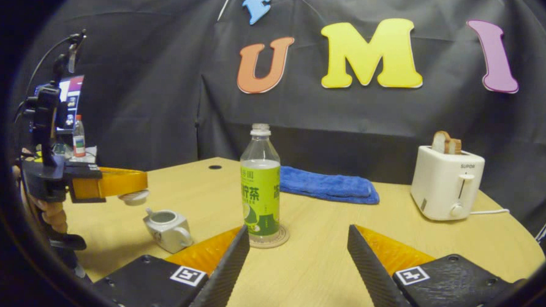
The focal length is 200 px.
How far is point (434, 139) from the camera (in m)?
0.432
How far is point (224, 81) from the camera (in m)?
1.029
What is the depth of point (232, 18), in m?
1.054
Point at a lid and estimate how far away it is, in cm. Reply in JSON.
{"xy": [261, 130], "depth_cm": 28.3}
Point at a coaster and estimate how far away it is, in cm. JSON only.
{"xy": [283, 234], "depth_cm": 31.2}
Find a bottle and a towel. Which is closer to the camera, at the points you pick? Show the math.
Bottle: at (258, 158), depth: about 27.3 cm
Towel: at (332, 187), depth: about 51.1 cm
Comparison: 27.3 < 51.1
Answer: bottle
